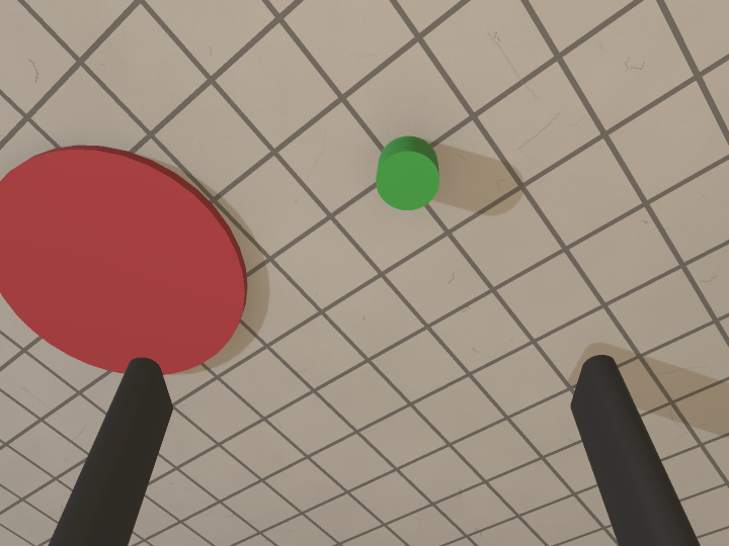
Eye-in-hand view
how far away is the coaster at pixel (117, 260) from the cap at pixel (407, 173)
Options: 0.051 meters | 0.103 meters
0.103 meters
Which one is more distant from the lens: the coaster at pixel (117, 260) or the point at (496, 116)?
Options: the point at (496, 116) | the coaster at pixel (117, 260)
the coaster at pixel (117, 260)
Length of the straight line joining the point at (606, 260) and the point at (136, 176)?
Options: 0.151 meters | 0.059 meters | 0.037 meters | 0.095 meters
0.151 meters
